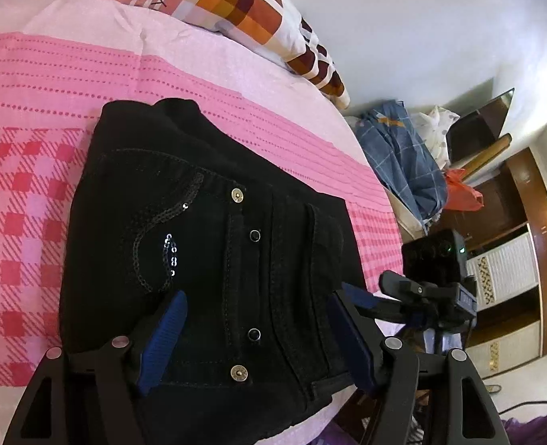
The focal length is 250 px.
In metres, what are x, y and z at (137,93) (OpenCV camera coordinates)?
(-0.118, -0.116, 0.174)

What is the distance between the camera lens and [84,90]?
5.28 inches

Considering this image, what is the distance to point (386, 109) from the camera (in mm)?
843

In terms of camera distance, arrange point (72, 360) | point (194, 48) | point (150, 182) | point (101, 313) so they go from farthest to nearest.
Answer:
point (194, 48) > point (150, 182) > point (101, 313) > point (72, 360)

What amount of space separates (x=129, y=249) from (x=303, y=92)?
0.48 meters

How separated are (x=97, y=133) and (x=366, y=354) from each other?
7.08 inches

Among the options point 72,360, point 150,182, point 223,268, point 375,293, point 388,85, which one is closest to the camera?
point 72,360

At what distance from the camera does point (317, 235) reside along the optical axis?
0.21 m

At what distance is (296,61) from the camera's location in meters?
0.46

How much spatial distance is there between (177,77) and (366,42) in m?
0.65

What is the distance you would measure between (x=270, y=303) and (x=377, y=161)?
0.78m

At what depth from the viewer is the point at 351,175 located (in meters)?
0.48

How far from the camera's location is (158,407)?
91mm

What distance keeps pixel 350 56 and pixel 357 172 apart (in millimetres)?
422

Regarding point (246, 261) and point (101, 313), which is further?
point (246, 261)

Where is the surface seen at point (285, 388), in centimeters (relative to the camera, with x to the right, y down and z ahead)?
(1.0, 11.3, 14.2)

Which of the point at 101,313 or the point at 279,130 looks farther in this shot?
the point at 279,130

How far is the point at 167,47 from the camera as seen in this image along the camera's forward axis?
0.23m

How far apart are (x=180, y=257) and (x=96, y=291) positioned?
0.05 meters

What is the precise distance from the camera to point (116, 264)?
105 mm

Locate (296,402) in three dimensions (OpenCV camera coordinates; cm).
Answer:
(1.9, 12.6, 14.0)

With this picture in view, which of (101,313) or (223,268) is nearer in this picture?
(101,313)

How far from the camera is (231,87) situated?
0.29 metres
